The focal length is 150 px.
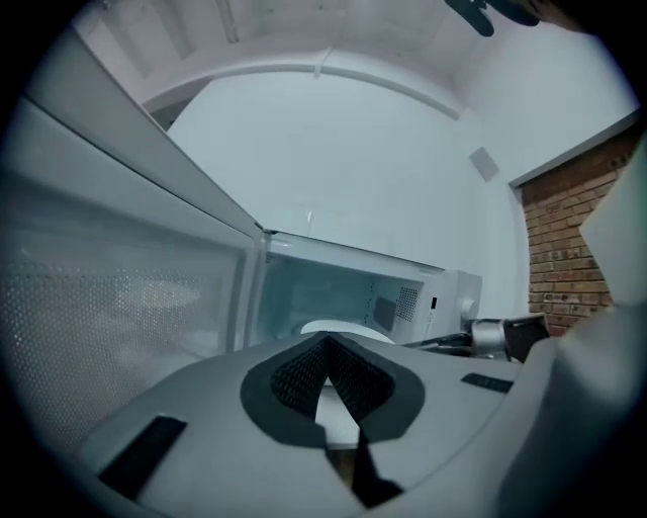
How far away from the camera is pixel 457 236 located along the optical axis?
0.637 m

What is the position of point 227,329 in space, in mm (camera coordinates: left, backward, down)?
(114, -151, 85)

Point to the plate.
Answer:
[340,327]

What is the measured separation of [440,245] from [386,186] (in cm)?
37.5

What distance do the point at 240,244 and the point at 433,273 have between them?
306 millimetres

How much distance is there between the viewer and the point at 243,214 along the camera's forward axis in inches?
5.46

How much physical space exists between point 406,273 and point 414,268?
1.8 centimetres

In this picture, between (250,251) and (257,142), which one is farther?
(257,142)

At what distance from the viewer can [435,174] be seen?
0.673 meters

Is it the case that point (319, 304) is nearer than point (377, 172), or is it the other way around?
point (319, 304)

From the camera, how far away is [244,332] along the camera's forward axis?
0.624 ft

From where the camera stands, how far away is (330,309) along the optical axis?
0.480m

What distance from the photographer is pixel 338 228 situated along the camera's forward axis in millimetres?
592

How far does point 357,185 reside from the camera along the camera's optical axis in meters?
0.625

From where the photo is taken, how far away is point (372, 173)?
63.9 centimetres

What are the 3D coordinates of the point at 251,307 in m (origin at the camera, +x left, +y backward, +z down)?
(0.111, -0.209, 0.075)

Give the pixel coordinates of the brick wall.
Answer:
(566,252)

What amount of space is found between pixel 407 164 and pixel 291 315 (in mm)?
875

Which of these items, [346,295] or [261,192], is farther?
[261,192]
